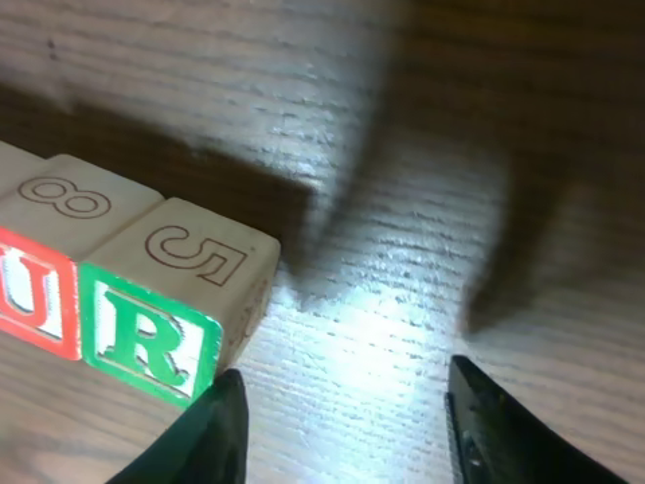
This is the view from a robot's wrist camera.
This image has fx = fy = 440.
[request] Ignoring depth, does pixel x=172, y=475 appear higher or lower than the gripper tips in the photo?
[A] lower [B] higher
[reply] A
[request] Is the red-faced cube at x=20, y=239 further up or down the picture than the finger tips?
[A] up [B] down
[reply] A
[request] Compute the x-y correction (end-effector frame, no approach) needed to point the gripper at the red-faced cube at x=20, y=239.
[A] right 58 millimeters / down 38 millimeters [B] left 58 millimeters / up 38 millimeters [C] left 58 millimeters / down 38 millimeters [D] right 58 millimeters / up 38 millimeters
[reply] B
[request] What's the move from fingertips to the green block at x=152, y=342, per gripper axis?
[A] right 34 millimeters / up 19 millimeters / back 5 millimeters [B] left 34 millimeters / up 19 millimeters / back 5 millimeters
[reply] B
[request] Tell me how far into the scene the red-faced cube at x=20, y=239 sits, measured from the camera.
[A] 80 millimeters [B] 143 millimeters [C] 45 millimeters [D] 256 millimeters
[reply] A
